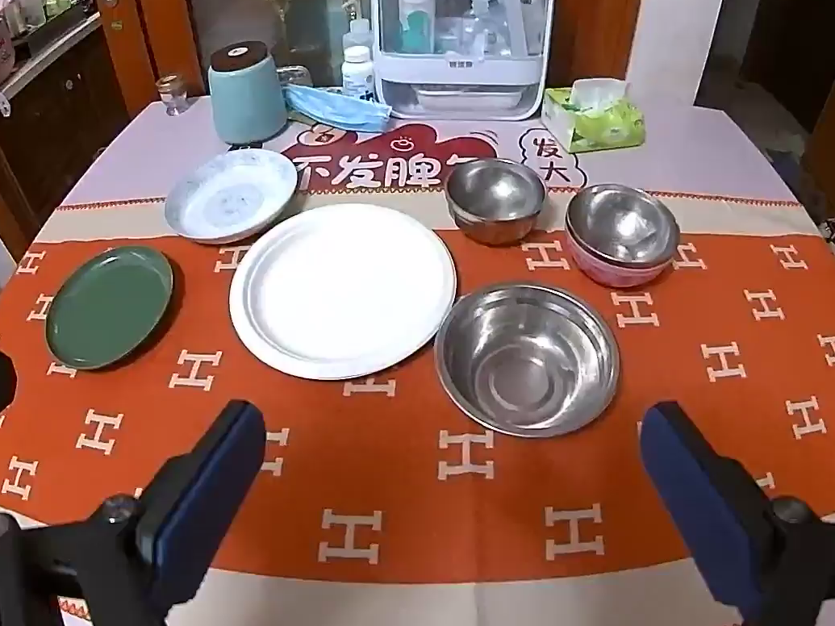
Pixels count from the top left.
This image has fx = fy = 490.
Two boxes are each made to snugly fit one item, the large white plate @ (340,290) or the smaller steel bowl @ (493,196). Which box is made for the large white plate @ (340,290), the bigger box or the smaller box?
The bigger box.
If claim one is that the smaller steel bowl @ (493,196) is narrower than the large white plate @ (340,290) and claim two is that the smaller steel bowl @ (493,196) is wider than the large white plate @ (340,290), which is accurate, claim two or claim one?
Claim one.
